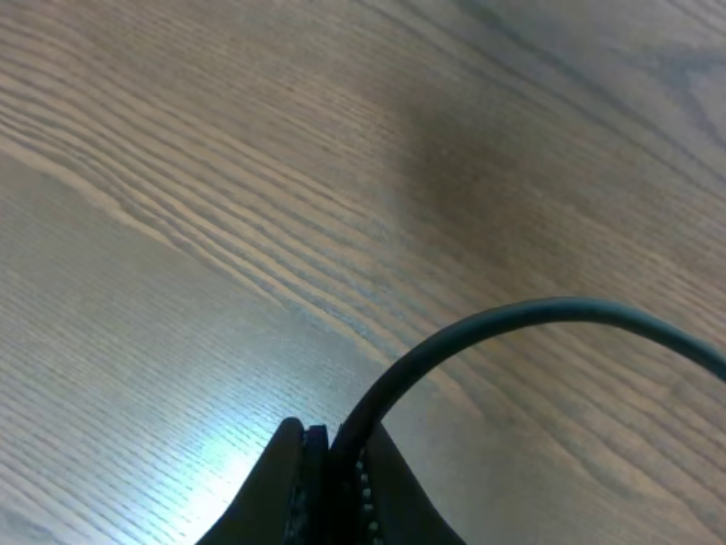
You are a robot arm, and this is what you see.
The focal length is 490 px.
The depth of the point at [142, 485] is 29.8 cm.
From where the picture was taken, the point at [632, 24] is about 33.0 cm away.
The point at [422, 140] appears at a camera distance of 32.0 cm.
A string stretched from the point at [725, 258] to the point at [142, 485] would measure 39.0 cm.
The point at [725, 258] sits 31.8 cm from the camera.
